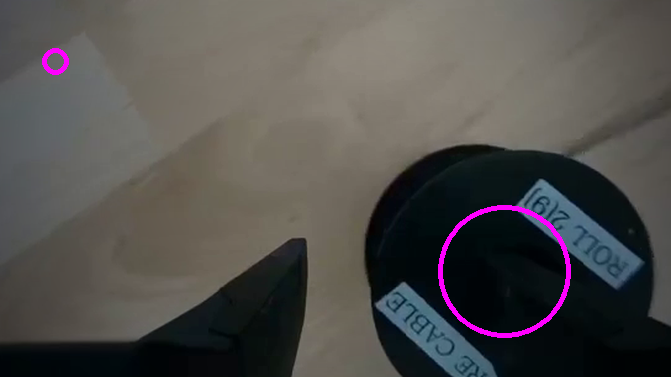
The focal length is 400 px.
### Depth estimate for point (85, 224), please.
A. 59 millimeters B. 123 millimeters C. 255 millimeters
B

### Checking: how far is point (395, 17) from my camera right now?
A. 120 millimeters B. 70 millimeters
A

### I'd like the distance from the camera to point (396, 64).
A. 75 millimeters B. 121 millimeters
B

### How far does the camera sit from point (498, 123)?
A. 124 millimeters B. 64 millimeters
A

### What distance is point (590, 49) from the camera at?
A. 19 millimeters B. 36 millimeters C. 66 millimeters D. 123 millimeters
D

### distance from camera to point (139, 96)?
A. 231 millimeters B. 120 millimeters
B

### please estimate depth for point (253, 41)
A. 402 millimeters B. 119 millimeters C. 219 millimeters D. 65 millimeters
B

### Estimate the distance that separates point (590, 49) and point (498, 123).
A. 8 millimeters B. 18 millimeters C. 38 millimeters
C

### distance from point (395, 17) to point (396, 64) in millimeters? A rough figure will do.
14 millimeters

